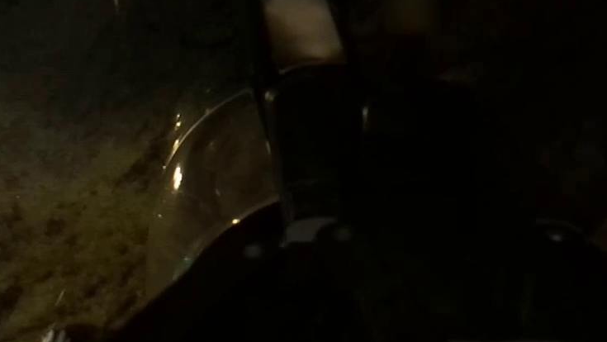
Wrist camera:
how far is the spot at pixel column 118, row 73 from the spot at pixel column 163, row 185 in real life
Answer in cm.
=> 6.7
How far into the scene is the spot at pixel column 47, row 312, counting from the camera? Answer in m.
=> 0.364
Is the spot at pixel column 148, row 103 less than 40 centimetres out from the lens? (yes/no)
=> Yes.
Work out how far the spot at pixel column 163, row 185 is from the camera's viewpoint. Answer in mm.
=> 343
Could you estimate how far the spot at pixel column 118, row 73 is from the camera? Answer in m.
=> 0.316
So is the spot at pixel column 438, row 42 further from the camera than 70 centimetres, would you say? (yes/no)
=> No.
